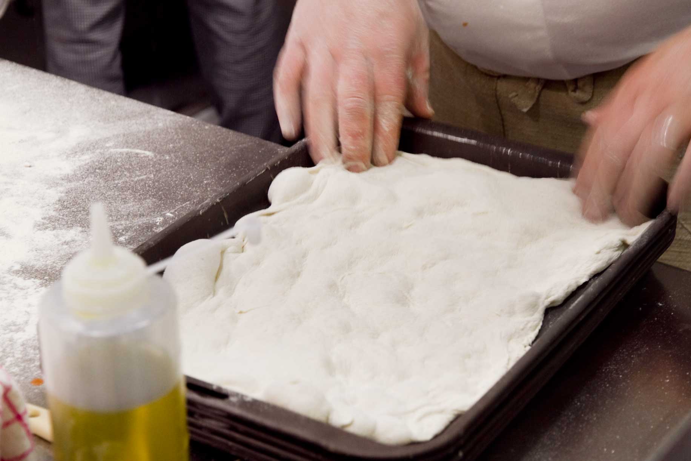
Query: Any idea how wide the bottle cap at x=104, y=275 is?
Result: 1.7 inches
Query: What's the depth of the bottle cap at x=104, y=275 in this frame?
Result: 24.9 inches
